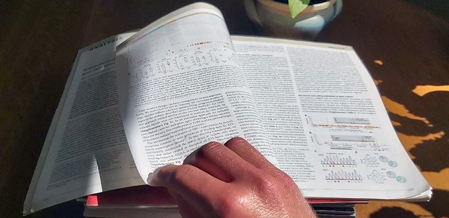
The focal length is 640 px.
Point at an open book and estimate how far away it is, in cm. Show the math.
Location: (219, 103)
Opposite edges: (57, 109), (388, 118)
Apparent size = √((388 − 57)² + (118 − 109)²) = 331 px
Actual size ≈ 38.5 cm
Distance from the camera = focal length × actual size ÷ apparent size = 640 × 38.5 ÷ 331 = 74.4 cm
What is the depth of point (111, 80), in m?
0.777
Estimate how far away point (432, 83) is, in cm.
90.3
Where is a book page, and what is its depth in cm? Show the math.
Location: (326, 121)
Opposite edges: (244, 37), (399, 197)
Apparent size = √((399 − 244)² + (197 − 37)²) = 223 px
Actual size ≈ 27.0 cm
Distance from the camera = focal length × actual size ÷ apparent size = 640 × 27.0 ÷ 223 = 77.5 cm
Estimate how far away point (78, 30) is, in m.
0.955
